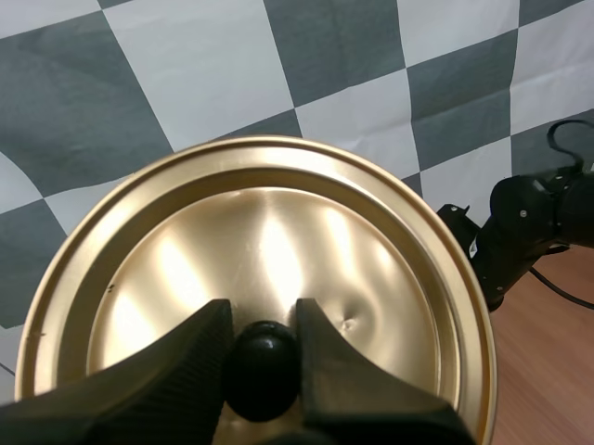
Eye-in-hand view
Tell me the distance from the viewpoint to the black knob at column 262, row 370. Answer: 10.8 centimeters
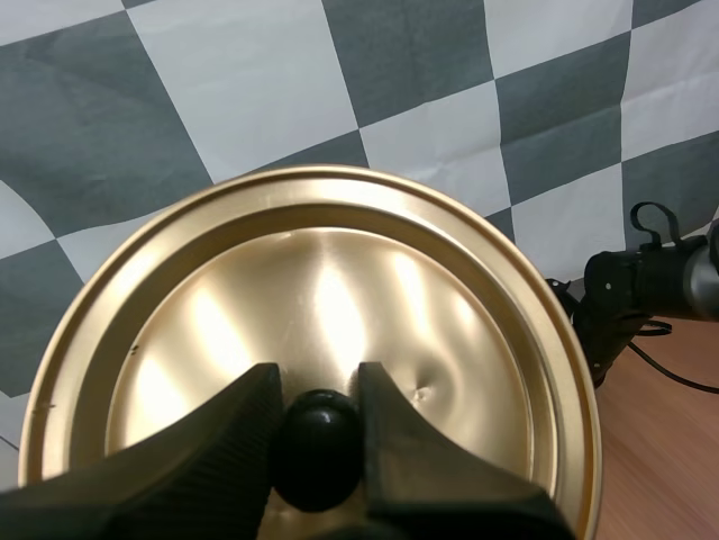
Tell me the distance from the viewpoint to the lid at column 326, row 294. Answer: 14.8 centimeters
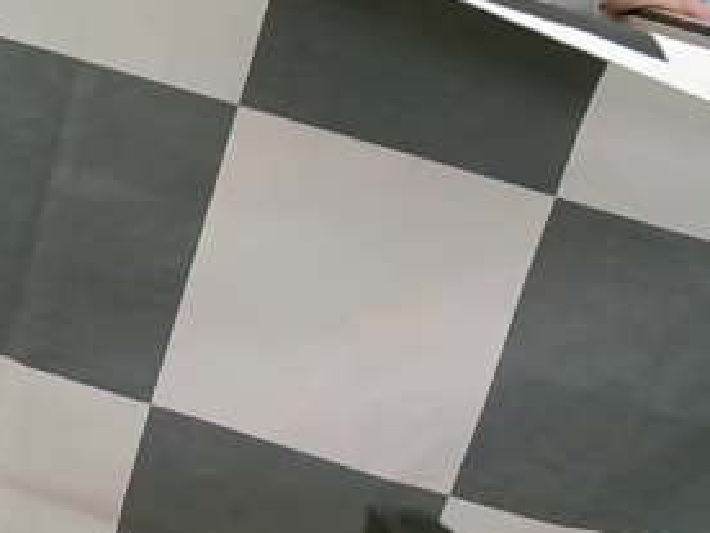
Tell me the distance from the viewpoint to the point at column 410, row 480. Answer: 51.5 centimeters
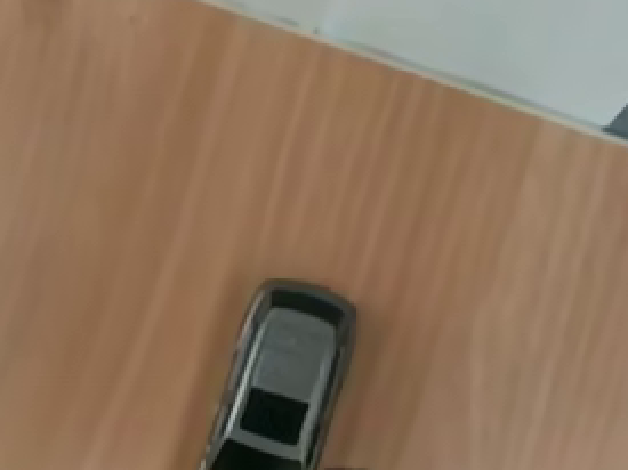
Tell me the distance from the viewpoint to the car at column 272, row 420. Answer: 19.8 centimeters
